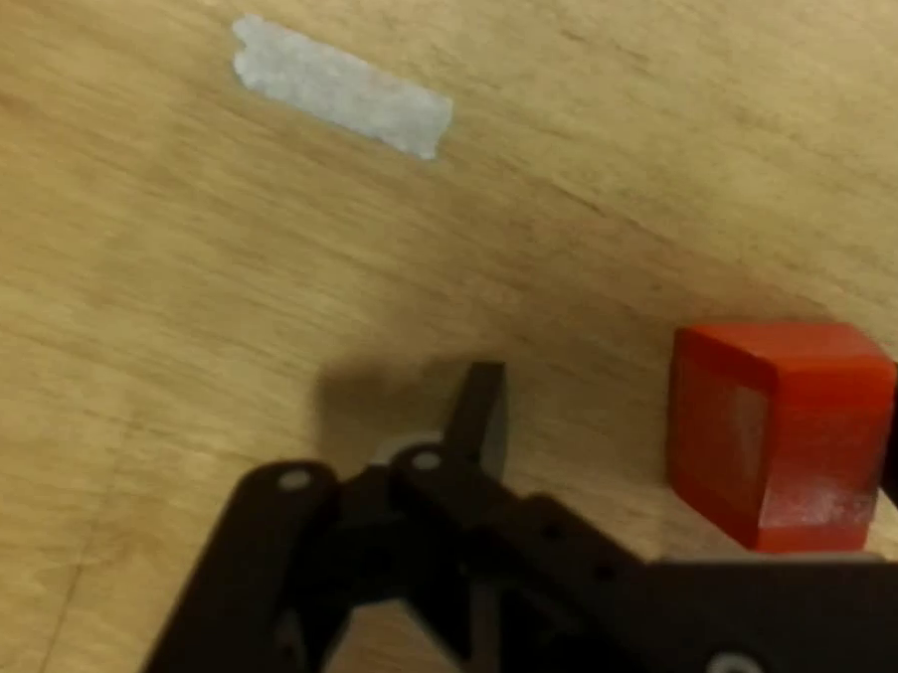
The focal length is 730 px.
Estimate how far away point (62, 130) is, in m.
0.13
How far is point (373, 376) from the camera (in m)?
0.15
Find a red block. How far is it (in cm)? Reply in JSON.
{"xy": [783, 386], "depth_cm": 13.1}
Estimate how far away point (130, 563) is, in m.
0.15
